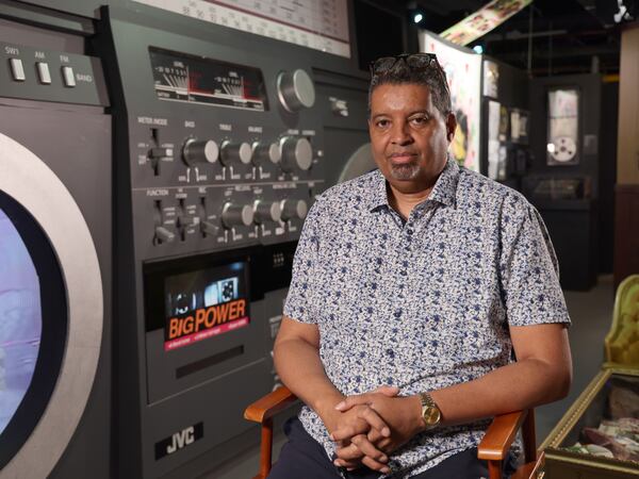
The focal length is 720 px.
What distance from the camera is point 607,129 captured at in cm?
790

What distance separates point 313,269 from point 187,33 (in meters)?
0.97

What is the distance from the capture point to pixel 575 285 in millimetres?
6828

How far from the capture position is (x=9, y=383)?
184 centimetres

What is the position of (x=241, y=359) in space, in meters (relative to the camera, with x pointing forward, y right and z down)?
(2.55, -0.28, 0.42)

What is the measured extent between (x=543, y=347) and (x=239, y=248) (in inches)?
48.6

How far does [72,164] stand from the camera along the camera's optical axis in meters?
1.94

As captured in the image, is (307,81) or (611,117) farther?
(611,117)

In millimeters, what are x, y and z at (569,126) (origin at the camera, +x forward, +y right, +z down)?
(7152, 2485, -1128)

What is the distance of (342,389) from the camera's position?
5.43ft

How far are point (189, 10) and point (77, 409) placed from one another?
1.30 m

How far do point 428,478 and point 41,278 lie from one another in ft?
3.67

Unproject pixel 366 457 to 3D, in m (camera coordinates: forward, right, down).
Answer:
(1.46, 0.10, 0.44)

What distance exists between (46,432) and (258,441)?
102 cm

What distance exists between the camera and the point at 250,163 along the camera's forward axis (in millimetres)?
2473

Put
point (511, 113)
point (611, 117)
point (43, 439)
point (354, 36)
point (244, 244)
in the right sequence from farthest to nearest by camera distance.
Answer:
point (611, 117) > point (511, 113) > point (354, 36) > point (244, 244) > point (43, 439)

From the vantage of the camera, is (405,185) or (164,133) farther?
(164,133)

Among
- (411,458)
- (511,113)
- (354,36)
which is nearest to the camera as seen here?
(411,458)

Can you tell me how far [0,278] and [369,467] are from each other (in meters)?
1.01

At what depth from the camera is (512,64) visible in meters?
9.11

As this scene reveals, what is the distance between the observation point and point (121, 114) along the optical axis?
202 cm

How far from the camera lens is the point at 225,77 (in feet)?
7.97

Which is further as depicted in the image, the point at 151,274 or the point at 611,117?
the point at 611,117
